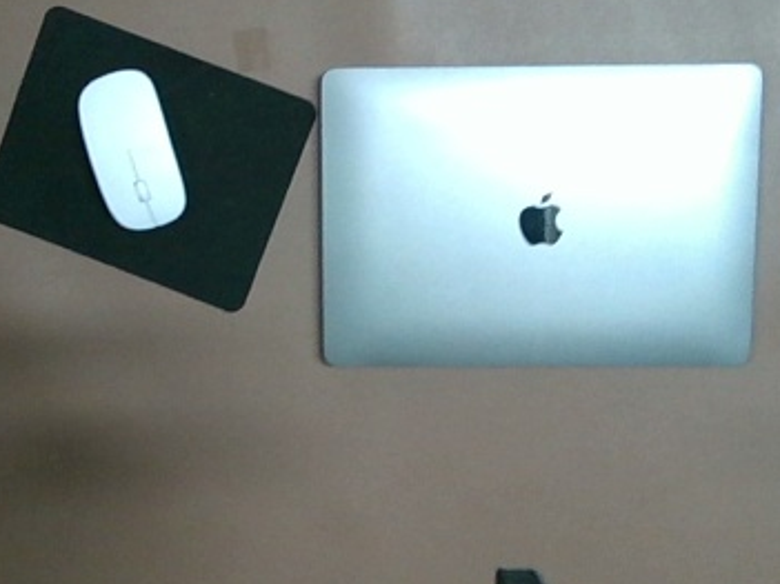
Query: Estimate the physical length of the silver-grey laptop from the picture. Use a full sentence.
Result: The longest side of the silver-grey laptop is approximately 0.301 m.
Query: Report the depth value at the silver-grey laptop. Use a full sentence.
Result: Measured from the camera, the silver-grey laptop is 0.602 m away.
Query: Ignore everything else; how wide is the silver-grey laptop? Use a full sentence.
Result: The span of the silver-grey laptop from edge to edge is 0.207 m.
